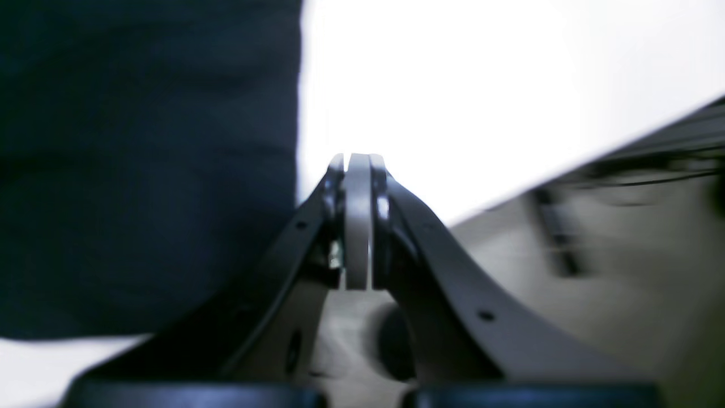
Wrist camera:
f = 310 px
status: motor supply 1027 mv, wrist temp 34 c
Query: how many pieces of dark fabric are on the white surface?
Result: there's one piece of dark fabric.
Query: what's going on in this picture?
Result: a dark gripper points at a white surface with a dark piece of fabric lying on the left, and a blurry grey floor shows beyond the edge.
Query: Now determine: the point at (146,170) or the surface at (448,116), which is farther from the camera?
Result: the surface at (448,116)
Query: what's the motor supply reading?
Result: 1027 mv
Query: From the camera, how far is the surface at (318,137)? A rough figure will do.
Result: around 17 cm
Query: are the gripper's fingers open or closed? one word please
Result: closed
